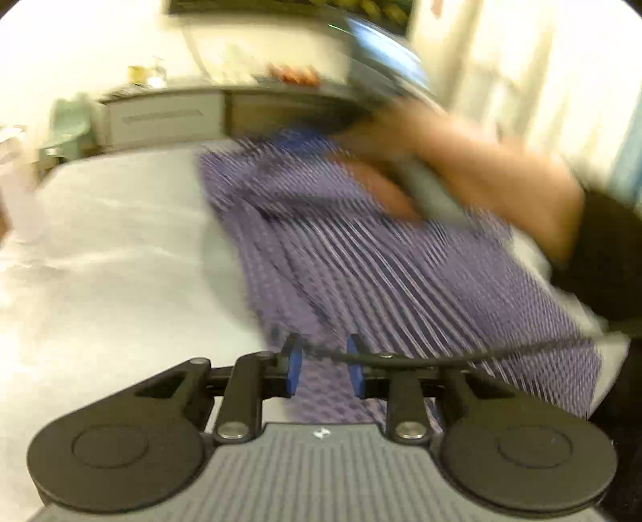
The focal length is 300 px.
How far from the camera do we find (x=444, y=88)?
1677 mm

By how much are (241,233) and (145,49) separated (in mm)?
1638

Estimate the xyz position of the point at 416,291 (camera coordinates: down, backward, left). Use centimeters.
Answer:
(2.3, -31.5, -9.9)

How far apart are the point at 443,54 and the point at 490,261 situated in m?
1.88

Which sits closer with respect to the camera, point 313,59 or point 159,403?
point 159,403

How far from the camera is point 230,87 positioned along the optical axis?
3.768ft

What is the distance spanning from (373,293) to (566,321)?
31.0 cm

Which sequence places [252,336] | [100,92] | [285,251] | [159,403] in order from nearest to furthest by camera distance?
[159,403], [252,336], [285,251], [100,92]

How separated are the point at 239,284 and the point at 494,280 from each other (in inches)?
12.75

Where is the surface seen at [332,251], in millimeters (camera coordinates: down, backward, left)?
(-22, -341, -8)

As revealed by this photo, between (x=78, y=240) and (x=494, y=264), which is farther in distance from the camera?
(x=494, y=264)

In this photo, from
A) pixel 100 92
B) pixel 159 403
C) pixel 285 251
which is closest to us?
pixel 159 403

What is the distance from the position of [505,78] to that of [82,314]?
6.785 ft

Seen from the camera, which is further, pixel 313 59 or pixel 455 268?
pixel 313 59

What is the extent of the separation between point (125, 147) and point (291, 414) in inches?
61.99

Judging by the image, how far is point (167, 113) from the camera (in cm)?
113.7

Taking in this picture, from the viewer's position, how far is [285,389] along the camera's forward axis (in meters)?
0.09

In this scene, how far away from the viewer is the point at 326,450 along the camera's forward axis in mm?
56

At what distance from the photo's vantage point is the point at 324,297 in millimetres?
288

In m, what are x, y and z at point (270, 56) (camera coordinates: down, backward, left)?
(-1.194, -1.328, 0.308)

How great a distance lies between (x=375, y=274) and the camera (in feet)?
1.07

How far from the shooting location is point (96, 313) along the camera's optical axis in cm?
22.8

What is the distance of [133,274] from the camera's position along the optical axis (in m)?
0.28
